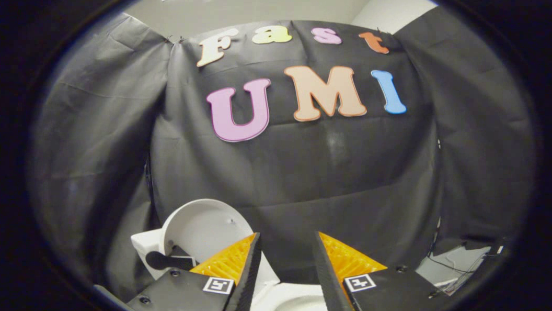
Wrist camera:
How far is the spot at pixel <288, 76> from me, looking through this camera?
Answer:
around 68.6cm
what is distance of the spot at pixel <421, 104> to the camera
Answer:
around 67.0cm
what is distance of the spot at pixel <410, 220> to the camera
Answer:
around 59.2cm
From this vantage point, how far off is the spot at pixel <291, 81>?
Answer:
around 68.2cm
